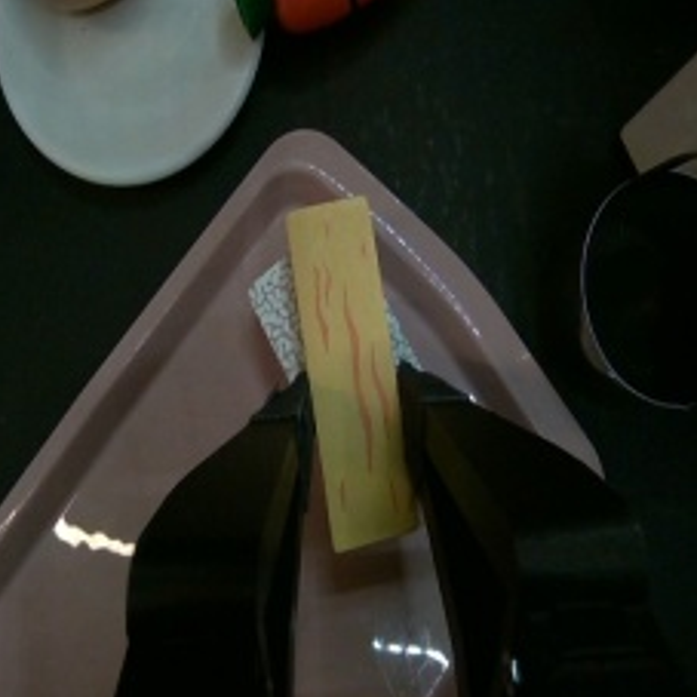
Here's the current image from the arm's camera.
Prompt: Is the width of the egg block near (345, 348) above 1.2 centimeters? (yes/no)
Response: Yes.

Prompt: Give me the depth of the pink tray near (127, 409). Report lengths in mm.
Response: 169 millimeters.

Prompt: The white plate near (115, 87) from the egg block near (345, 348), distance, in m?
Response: 0.120 meters.

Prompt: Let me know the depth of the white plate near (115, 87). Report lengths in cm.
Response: 18.0 centimeters.

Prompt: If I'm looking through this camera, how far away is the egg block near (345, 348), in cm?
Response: 13.8 centimeters.

